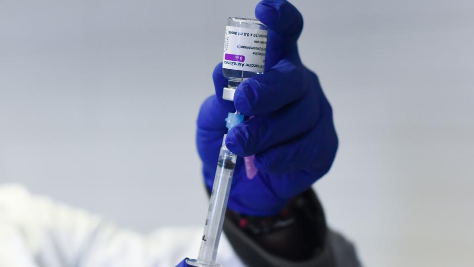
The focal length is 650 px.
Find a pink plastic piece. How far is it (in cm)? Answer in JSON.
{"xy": [250, 164], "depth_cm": 41.3}
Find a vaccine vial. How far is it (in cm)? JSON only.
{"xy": [243, 52], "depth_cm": 33.7}
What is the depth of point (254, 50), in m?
0.338
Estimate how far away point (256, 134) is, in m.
0.374
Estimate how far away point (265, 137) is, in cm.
38.1
